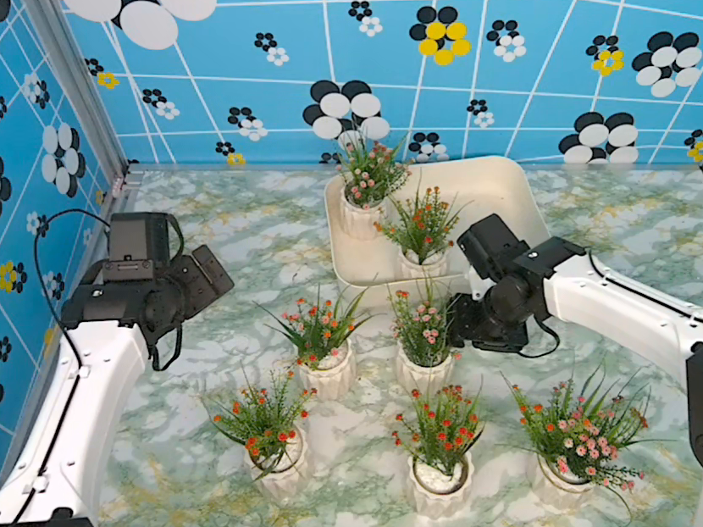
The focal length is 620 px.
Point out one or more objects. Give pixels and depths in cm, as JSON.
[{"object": "front left potted gypsophila", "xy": [271, 423], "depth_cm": 78.7}, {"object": "back left potted gypsophila", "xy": [370, 173], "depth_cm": 102.1}, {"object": "front centre potted gypsophila", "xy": [437, 435], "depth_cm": 73.7}, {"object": "middle left potted gypsophila", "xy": [321, 331], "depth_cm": 85.1}, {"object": "front right pink potted gypsophila", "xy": [583, 438], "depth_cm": 73.5}]
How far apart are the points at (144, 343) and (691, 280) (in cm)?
89.7
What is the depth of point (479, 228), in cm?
75.2
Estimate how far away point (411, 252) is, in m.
1.017
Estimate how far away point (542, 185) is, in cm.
120.6
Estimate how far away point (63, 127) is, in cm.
108.2
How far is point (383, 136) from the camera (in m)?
1.222
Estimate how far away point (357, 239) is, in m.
1.102
